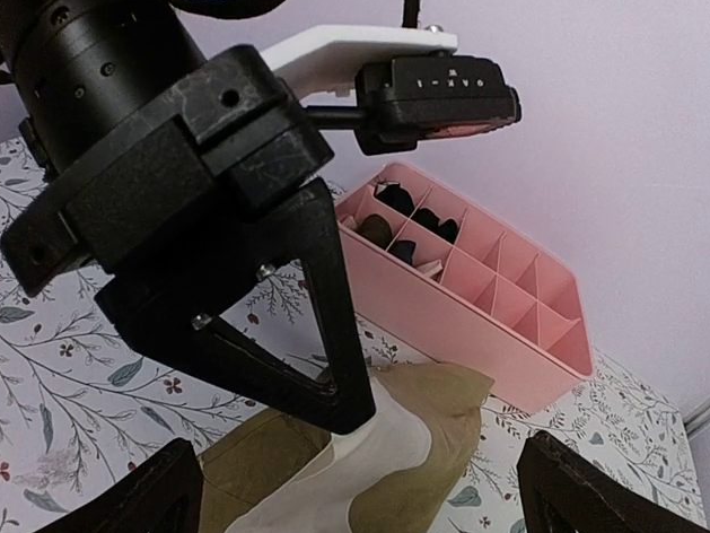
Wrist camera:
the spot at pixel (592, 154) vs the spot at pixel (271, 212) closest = The spot at pixel (271, 212).
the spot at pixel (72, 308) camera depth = 247 mm.
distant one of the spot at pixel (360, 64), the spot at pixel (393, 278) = The spot at pixel (393, 278).
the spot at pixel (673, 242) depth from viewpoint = 412 mm.
